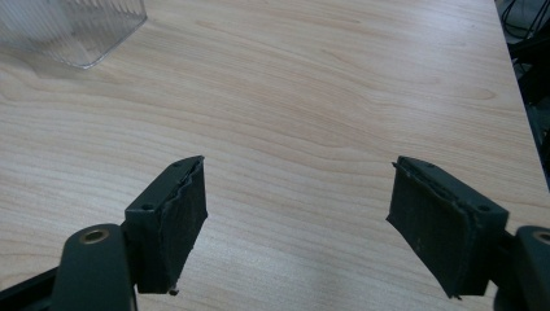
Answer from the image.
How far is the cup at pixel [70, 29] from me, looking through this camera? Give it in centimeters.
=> ~19.0 centimeters
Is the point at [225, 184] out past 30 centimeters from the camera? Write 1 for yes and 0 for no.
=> 0
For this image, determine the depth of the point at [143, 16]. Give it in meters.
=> ~0.241 meters
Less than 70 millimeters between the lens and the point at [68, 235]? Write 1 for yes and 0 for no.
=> 0
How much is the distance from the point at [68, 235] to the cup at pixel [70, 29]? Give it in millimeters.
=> ~140 millimeters
